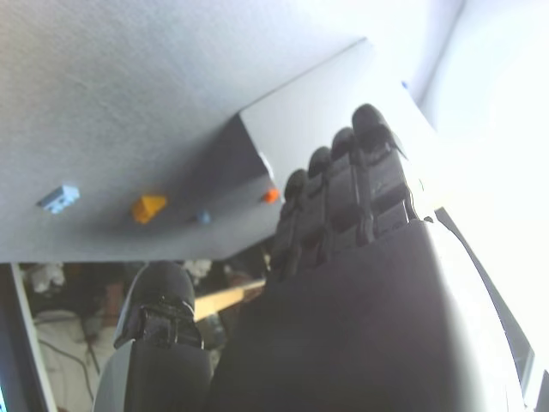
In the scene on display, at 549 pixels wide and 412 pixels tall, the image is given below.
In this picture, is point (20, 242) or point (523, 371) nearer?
point (20, 242)

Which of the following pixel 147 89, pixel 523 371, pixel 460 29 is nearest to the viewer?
pixel 147 89

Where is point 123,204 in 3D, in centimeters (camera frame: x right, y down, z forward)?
(-20.7, -1.8, 34.4)

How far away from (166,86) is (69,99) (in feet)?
0.210

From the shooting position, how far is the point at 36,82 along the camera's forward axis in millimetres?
166

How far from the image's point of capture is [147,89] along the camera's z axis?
0.686 ft

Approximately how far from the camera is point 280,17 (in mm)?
203

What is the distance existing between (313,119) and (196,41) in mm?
113

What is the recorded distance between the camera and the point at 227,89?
24.5cm

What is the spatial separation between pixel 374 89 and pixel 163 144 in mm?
205

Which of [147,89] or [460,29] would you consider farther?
[460,29]

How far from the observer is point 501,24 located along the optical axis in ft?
0.855

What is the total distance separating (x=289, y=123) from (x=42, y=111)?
183 millimetres

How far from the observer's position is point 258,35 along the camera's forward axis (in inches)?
8.26

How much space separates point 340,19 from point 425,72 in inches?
8.19

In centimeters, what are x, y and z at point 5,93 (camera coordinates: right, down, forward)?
(-17.3, -7.5, 16.3)

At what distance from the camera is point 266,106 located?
27.2 cm

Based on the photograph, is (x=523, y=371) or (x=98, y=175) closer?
(x=98, y=175)

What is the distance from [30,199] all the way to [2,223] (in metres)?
0.049

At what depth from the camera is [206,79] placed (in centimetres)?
22.5

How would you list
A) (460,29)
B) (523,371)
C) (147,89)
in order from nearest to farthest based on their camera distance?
(147,89)
(460,29)
(523,371)

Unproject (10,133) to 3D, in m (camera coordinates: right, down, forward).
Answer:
(-0.194, -0.059, 0.188)

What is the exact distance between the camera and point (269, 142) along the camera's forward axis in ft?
0.868
